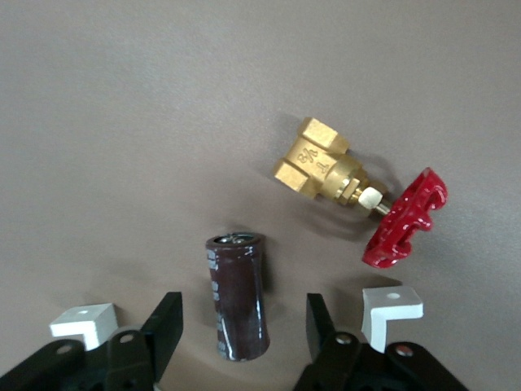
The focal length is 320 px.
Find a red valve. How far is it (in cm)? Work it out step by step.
Location: (389, 246)
Edges: (371, 265), (441, 181)
Apparent span = √((441 − 371)² + (265 − 181)²) = 109 px
Real span ≈ 4.7 cm
Distance from the camera = focal length × real span ÷ apparent span = 320 × 4.7 ÷ 109 = 13.8 cm
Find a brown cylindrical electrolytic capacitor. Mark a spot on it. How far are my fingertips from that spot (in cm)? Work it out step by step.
Where the fingertips would meet: at (243, 318), depth ≈ 16.4 cm
Brown cylindrical electrolytic capacitor: at (234, 252), depth ≈ 15.1 cm
Forward = object depth − fingertip depth = 15.1 − 16.4 = -1.3 cm
Right of the fingertips ≈ -0.4 cm
Down from the fingertips ≈ -3.6 cm
Straight-line distance = √(forward² + right² + down²) = √((-1.3)² + (-0.4)² + (-3.6)²) = 3.8 cm
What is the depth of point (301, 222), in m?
0.18
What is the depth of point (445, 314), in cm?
17.6
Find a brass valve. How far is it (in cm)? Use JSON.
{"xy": [315, 167], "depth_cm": 14.9}
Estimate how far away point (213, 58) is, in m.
0.17
